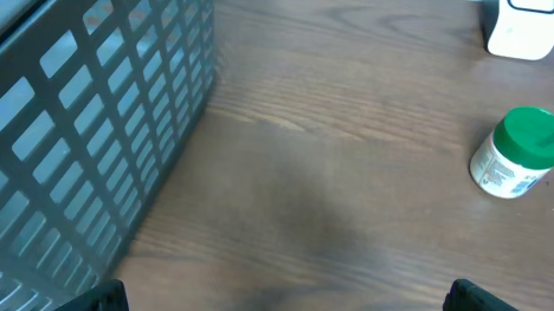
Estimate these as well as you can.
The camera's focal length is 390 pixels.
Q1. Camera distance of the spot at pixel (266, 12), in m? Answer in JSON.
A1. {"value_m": 0.612}

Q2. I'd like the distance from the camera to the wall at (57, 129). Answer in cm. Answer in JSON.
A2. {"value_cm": 20.7}

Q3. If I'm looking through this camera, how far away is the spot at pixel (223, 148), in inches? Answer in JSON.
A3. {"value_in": 17.8}

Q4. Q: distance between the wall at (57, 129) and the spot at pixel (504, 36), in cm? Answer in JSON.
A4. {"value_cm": 57.2}

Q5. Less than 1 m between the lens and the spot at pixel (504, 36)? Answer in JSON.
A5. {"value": true}

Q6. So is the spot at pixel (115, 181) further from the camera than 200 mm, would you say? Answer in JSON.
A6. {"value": true}

